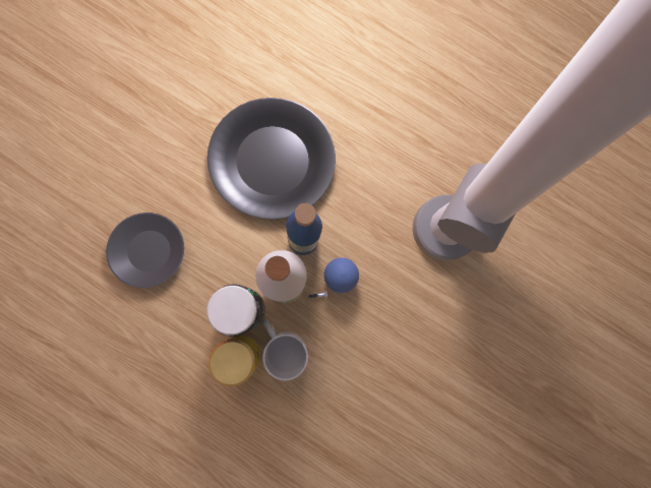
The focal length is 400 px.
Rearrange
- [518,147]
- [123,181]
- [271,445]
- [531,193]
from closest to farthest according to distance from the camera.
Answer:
1. [518,147]
2. [531,193]
3. [271,445]
4. [123,181]

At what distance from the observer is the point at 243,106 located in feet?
2.669

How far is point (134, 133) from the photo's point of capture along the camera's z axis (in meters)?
0.813

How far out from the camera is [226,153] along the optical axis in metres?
0.809

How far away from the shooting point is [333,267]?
73.8cm

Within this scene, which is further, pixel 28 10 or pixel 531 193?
pixel 28 10

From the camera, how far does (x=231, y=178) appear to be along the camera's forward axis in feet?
2.631

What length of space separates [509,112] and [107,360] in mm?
951

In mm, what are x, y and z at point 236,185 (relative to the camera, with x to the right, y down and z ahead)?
(-176, -116, 801)

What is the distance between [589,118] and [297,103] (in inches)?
23.33

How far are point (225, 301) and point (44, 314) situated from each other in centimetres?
38.1

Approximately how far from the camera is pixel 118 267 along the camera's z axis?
75.4 centimetres

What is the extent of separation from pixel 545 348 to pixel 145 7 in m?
1.082

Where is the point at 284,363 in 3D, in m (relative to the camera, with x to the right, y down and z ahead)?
(-0.077, 0.224, 0.759)

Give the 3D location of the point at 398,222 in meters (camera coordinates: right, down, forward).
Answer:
(0.148, -0.044, 0.821)

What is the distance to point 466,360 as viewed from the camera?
78.7 centimetres

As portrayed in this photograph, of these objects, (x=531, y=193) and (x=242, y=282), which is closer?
(x=531, y=193)

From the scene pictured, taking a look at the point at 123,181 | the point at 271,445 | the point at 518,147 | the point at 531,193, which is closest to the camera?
the point at 518,147

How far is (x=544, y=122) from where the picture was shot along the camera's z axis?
371 mm

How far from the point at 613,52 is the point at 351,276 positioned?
20.35 inches

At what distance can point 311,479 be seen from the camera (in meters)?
0.735

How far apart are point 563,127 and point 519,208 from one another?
20.1cm

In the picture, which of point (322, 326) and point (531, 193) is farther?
point (322, 326)
